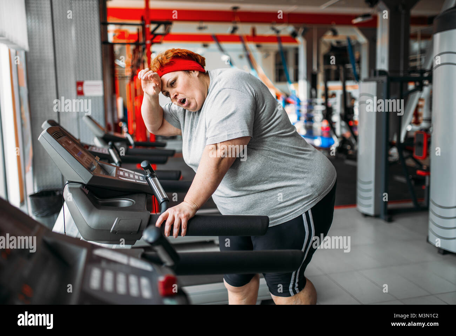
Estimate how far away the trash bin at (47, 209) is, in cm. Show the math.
Endpoints: (50, 189), (50, 229)
Physical size ≈ 30.5 cm
Apparent size = 229 − 189 = 40 px
Focal length ≈ 380 px
Distance = focal length × physical size / apparent size = 380 × 30.5 / 40 = 289.8 cm
